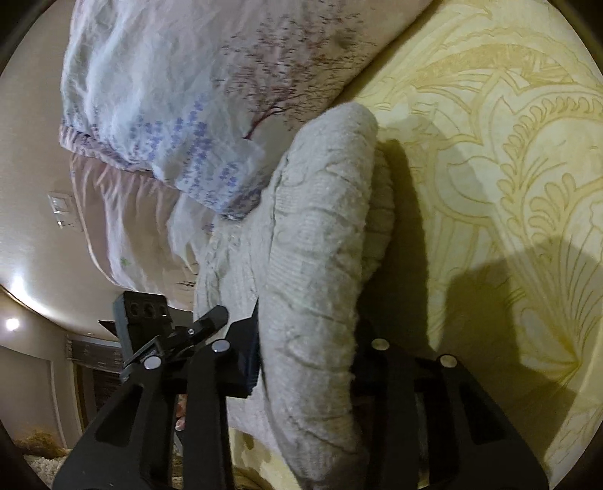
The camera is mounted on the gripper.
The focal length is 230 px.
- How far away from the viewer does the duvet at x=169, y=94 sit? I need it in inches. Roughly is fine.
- 5in
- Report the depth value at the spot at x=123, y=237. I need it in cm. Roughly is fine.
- 32cm
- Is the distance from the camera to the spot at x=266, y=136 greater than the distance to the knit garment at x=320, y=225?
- Yes
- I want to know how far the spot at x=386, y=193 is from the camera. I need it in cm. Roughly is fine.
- 11cm
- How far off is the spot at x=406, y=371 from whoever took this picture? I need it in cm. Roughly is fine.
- 6cm
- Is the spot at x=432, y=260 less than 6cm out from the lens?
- No
